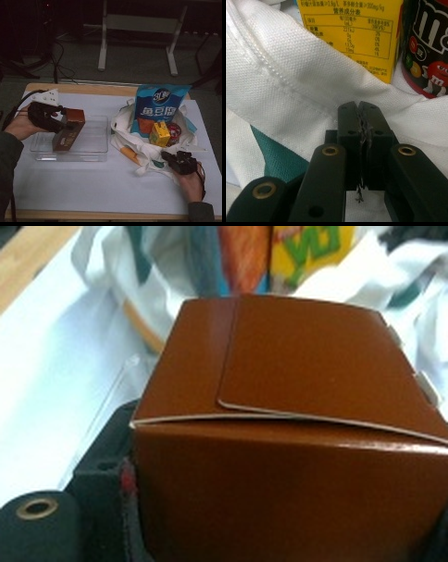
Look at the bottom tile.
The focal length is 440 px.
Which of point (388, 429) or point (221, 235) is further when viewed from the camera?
point (221, 235)

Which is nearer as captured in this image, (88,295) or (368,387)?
(368,387)

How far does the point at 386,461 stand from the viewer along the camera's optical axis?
0.233 feet

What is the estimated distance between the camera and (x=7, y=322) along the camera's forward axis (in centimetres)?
40.4

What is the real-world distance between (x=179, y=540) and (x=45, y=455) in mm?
266

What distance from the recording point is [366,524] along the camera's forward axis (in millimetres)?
78

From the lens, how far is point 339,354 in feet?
0.307

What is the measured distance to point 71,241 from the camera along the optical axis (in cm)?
48.3

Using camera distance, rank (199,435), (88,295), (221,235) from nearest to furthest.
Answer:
(199,435) → (221,235) → (88,295)

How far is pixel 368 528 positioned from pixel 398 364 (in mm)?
35

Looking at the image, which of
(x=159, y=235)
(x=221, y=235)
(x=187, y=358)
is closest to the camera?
(x=187, y=358)

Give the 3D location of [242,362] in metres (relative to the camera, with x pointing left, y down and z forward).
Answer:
(-0.004, -0.006, 0.088)

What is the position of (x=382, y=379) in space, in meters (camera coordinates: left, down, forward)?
(-0.031, -0.003, 0.086)

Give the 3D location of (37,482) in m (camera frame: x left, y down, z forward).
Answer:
(0.130, 0.062, 0.306)

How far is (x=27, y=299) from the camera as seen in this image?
1.386ft

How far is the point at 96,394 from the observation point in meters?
0.351

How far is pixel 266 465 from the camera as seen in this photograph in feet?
0.238

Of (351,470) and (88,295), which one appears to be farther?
(88,295)

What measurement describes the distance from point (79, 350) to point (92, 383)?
0.040 m

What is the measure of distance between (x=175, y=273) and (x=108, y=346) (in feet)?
0.278

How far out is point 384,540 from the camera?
7.9 centimetres

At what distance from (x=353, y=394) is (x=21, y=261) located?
501 mm
